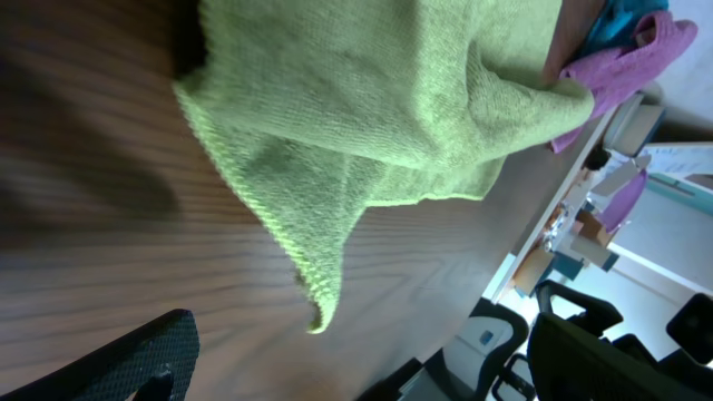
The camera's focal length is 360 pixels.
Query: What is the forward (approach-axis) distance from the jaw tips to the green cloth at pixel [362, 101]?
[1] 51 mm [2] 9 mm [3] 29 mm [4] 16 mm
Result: [1] 51 mm
